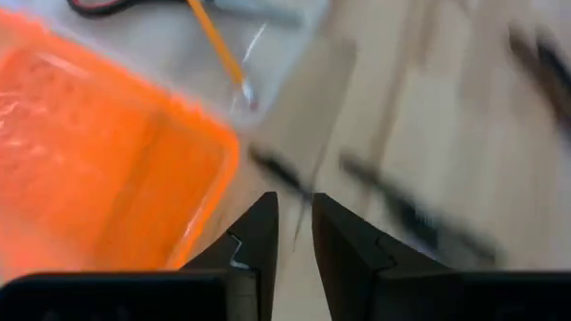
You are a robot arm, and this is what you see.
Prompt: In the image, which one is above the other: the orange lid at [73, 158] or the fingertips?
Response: In the image, the orange lid at [73, 158] is above the fingertips.

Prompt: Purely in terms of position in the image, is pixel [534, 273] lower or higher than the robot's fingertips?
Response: Pixel [534, 273] is lower in the image.

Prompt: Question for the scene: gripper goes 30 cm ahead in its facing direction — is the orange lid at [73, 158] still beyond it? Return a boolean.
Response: false

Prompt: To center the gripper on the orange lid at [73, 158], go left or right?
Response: Going by the photo, left.

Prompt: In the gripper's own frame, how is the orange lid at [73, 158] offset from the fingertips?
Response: It's 16.6 cm left, 3.4 cm down and 13.2 cm forward in the gripper's frame.

